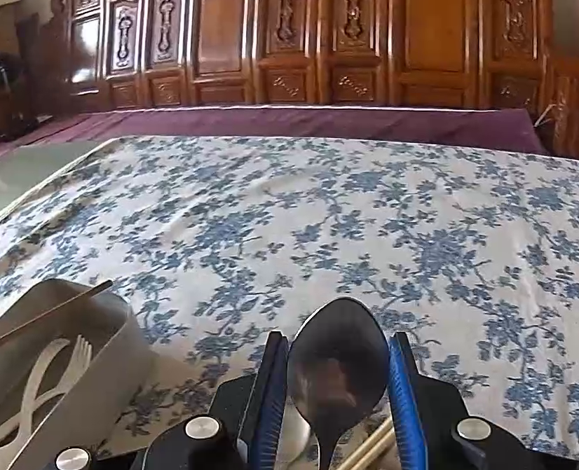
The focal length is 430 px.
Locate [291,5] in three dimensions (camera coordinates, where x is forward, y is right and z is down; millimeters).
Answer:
(1242, -8, -730)

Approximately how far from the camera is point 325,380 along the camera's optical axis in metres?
0.118

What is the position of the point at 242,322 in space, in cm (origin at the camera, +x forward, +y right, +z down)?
(34.5, -3.9, 7.1)

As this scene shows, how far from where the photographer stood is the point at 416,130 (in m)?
0.990

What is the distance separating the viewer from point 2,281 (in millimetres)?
434

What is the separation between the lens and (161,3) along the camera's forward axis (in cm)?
141.3

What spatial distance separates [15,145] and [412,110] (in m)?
1.434

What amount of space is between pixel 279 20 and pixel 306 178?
3.087 ft

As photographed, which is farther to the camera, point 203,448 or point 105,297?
point 105,297

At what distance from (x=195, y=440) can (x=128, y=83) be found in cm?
174.1

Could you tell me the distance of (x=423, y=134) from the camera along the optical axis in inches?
38.07

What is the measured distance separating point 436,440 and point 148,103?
5.521 ft

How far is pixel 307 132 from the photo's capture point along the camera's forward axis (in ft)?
3.462

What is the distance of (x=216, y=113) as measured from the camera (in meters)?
1.307

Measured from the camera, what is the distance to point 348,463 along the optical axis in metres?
0.224

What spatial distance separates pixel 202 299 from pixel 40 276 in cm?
21.9

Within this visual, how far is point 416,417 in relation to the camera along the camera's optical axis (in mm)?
82

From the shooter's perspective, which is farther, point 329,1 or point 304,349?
point 329,1

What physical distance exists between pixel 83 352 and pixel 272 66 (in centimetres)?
120.6

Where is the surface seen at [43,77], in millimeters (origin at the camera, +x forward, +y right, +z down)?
(1760, -1219, -759)

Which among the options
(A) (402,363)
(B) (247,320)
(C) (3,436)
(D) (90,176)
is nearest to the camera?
(A) (402,363)

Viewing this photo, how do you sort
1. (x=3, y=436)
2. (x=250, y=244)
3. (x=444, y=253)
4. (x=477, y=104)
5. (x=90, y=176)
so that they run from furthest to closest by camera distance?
(x=477, y=104) > (x=90, y=176) > (x=250, y=244) > (x=444, y=253) > (x=3, y=436)

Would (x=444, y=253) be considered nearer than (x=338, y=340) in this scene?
No
